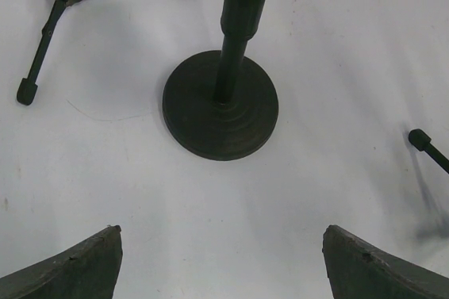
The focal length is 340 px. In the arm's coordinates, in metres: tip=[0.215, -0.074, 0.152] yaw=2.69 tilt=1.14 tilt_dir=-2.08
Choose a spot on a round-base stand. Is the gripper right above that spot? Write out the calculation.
Round-base stand: at (220, 103)
Spot straight below the gripper: (205, 258)
Error right in the picture ≈ 0.012 m
Error up in the picture ≈ 0.138 m
Picture right, in the arm's axes = (cos(yaw), sin(yaw)) = (cos(2.69), sin(2.69)) = (-0.900, 0.436)
Picture up, in the arm's axes = (-sin(yaw), cos(yaw)) = (-0.436, -0.900)
Move = error right · picture right + error up · picture up = 0.012 · (-0.900, 0.436) + 0.138 · (-0.436, -0.900) = (-0.071, -0.119) m
Target = tip + move = (0.215, -0.074) + (-0.071, -0.119) = (0.144, -0.193) m
Length of the move = √((-0.071)² + (-0.119)²) = 0.139 m
Lined up (within 0.02 m)? 0.139 ≥ 0.02, so no
